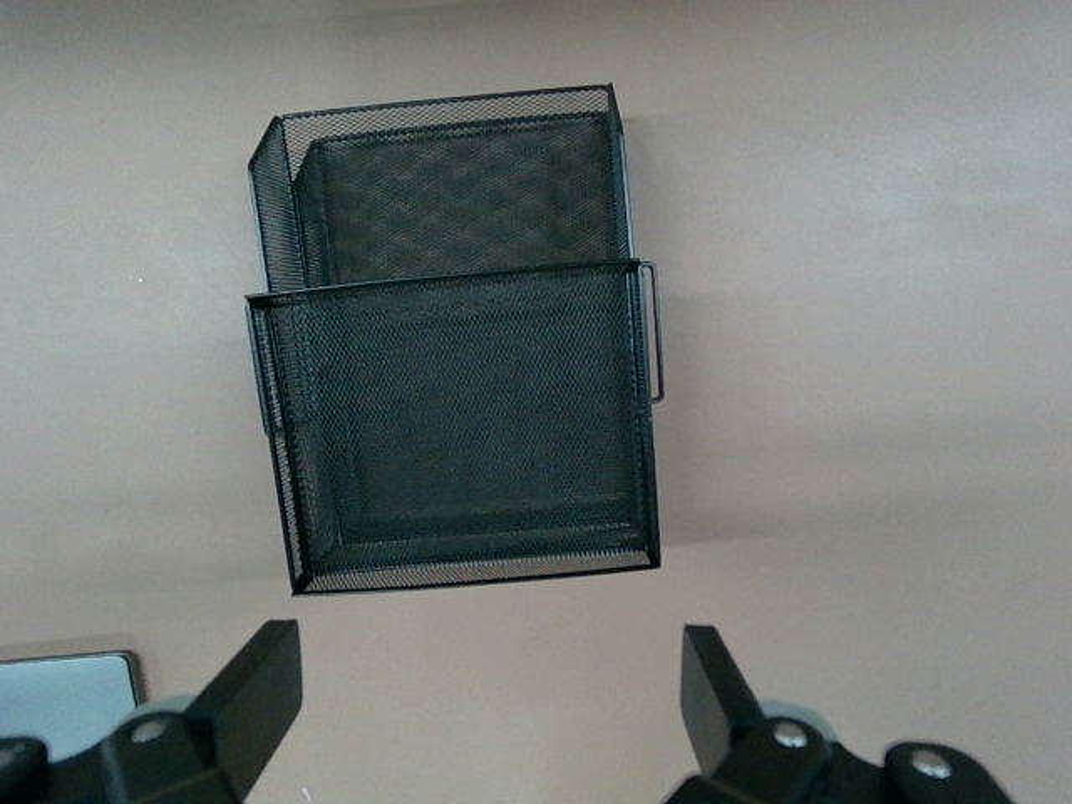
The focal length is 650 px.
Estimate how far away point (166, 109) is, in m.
0.53
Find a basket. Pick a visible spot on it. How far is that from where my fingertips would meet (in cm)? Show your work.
Where the fingertips would meet: pixel (497, 640), depth ≈ 16.4 cm
Basket: pixel (459, 414), depth ≈ 55.3 cm
Ahead = object depth − fingertip depth = 55.3 − 16.4 = 38.9 cm
Right of the fingertips ≈ -5.8 cm
Down from the fingertips ≈ -5.1 cm
Total distance = √(ahead² + right² + down²) = √(38.9² + (-5.8)² + (-5.1)²) = 39.7 cm
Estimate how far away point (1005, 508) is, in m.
0.56
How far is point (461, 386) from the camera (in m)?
0.55
